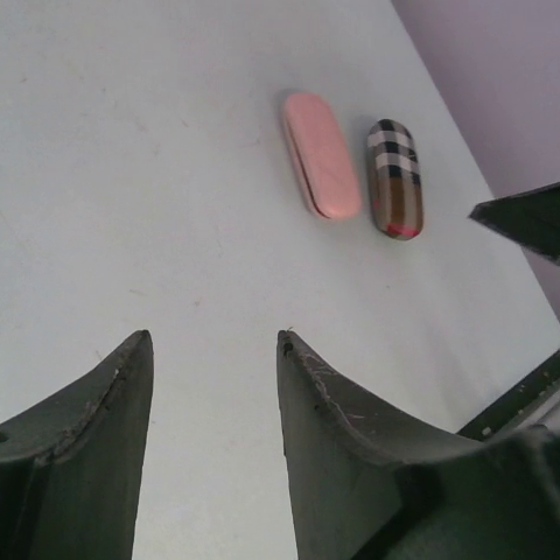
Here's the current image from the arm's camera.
### Is the plaid case at (393, 163) small enough across to fit a 0.03 m opening?
no

### I want to know how far the plaid case at (393, 163) is from the camera. (Unit: metres) Answer in a sentence.
Relative to the camera, the plaid case at (393, 163) sits at a depth of 0.606 m.

### What's the distance to the pink case at (314, 137) from the camera position, in metres? Answer in a sentence.
The camera is separated from the pink case at (314, 137) by 0.566 m.

### How wide is the pink case at (314, 137) from the gripper's point of view, in metres? Answer in a sentence.
The pink case at (314, 137) is roughly 0.065 m across.

